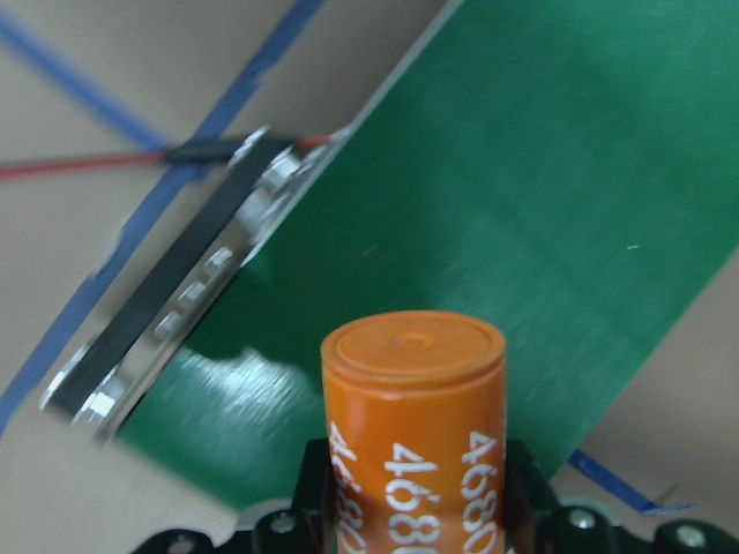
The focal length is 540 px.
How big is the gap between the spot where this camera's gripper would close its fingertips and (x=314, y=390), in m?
0.052

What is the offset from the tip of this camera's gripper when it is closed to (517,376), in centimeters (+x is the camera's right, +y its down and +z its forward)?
(4.4, -2.0, 4.6)

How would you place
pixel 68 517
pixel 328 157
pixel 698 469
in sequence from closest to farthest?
pixel 328 157
pixel 68 517
pixel 698 469

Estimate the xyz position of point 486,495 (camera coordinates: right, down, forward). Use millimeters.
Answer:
(27, 50, 125)

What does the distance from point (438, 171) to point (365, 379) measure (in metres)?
0.099

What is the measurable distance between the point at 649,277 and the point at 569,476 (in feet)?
0.480

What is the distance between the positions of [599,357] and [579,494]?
136 millimetres

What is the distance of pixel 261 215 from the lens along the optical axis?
195 mm

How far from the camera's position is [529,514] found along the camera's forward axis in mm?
114

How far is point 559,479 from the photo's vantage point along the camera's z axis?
302mm

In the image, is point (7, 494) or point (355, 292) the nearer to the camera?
point (355, 292)

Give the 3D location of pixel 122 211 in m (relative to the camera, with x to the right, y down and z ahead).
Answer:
(-0.113, -0.031, 0.243)

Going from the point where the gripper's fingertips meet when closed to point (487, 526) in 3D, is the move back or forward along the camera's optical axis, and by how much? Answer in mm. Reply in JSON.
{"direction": "back", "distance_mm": 51}

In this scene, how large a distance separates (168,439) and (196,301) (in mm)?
50

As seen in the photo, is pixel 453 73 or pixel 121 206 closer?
pixel 453 73

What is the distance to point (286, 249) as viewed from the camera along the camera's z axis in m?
0.187

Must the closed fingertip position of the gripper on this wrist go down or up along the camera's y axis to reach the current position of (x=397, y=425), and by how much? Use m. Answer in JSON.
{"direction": "up", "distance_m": 0.026}

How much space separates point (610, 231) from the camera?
20.4 centimetres

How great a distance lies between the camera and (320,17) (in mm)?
245

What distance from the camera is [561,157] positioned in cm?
19.7

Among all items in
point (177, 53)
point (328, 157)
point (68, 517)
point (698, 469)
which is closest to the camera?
point (328, 157)

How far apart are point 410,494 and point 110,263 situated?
18.8cm

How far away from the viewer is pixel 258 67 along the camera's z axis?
0.243 m

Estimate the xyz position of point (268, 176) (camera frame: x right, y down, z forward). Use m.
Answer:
(-0.039, -0.039, 0.200)

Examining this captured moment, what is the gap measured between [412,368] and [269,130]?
0.168 metres

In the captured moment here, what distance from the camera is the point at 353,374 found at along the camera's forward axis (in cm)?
11.8
